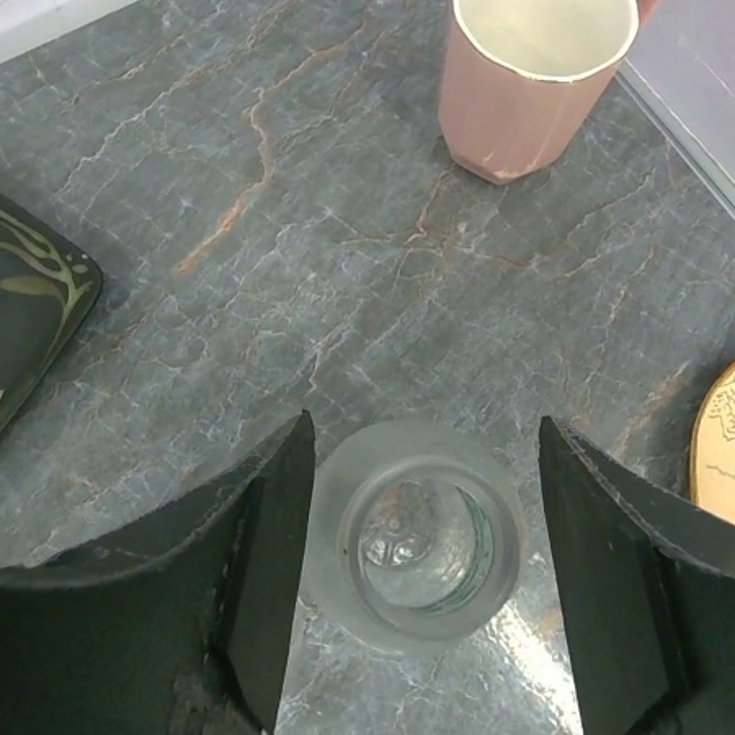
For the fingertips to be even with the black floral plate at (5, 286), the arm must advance 5.9 in.
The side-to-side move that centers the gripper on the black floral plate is 8.5 in to the left.
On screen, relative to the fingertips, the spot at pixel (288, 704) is lower.
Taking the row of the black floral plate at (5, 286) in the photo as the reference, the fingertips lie below it.
